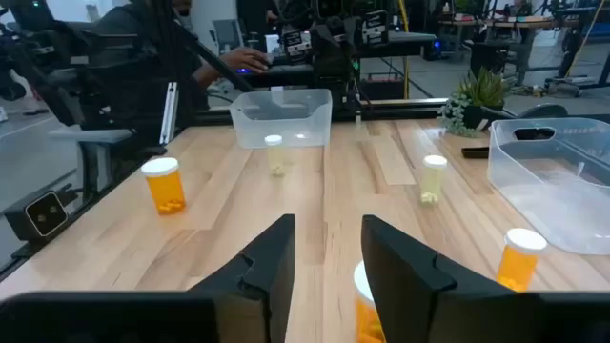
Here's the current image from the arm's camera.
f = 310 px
The true width of the white-capped amber medicine bottle at column 159, row 170 is 38 millimeters.
Between the white-capped amber medicine bottle at column 159, row 170 and the small bottle at column 526, row 243, the one lying at greater depth is the white-capped amber medicine bottle.
End to end, the white-capped amber medicine bottle at column 159, row 170 spans about 75 millimeters.
